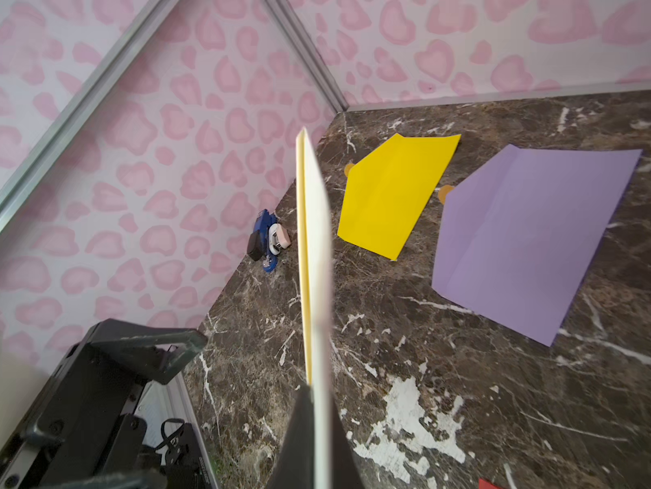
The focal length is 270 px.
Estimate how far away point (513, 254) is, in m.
0.319
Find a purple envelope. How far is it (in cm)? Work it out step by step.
Pixel: (528, 212)
Opposite edges: (478, 313), (555, 150)
Size in pixels = sqrt((555 - 478)**2 + (313 - 150)**2) = 180 px
Physical size ~ 21.8 cm
Distance from the camera = focal length * physical size / size in pixels = 270 * 21.8 / 180 = 32.7 cm
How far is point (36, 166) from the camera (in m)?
0.437
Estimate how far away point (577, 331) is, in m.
0.258
